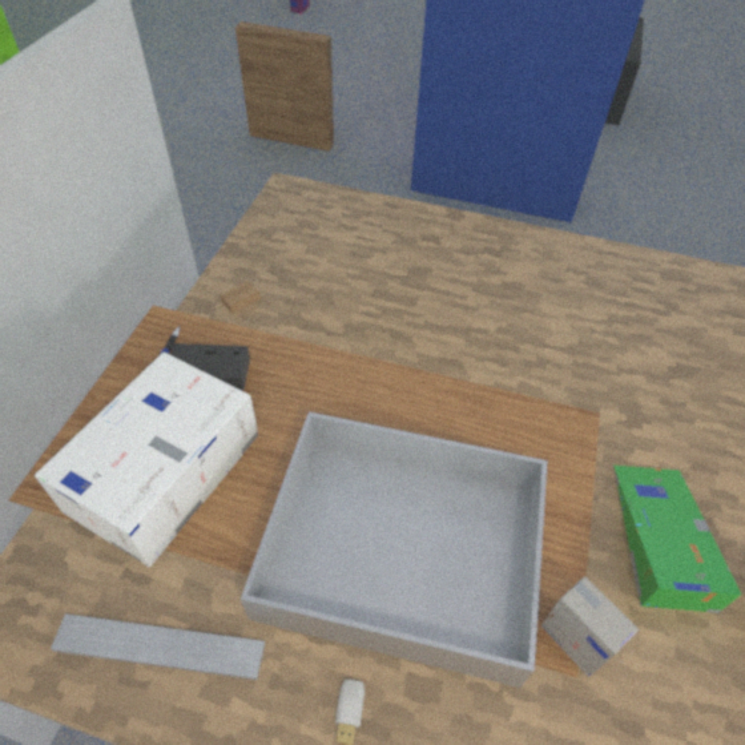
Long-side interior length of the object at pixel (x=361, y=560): 212 mm
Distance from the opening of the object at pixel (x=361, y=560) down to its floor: 44 mm
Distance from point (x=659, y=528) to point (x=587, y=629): 140 mm
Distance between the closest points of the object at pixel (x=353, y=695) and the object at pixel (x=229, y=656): 65 mm
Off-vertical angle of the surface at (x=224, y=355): 90°
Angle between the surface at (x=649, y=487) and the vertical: 73°
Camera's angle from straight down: 39°
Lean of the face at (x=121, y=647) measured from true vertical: 90°
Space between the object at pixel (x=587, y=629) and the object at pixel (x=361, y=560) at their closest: 13 mm
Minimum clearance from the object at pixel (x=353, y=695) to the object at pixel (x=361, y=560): 26 mm
